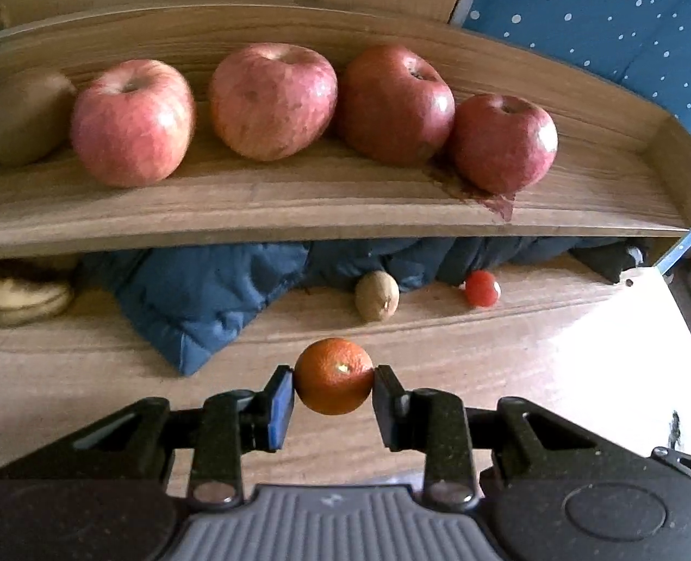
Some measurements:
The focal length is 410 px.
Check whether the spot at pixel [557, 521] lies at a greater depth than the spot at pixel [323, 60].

Nope

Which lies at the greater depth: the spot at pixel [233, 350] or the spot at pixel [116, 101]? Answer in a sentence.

The spot at pixel [233, 350] is further away.

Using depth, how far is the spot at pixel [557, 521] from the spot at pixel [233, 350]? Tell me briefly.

Somewhere around 19.7cm.

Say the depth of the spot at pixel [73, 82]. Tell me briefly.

Looks like 17.4cm.

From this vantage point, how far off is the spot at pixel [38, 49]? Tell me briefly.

Close to 15.2cm.

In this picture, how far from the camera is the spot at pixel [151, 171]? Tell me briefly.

Looks like 16.2cm.

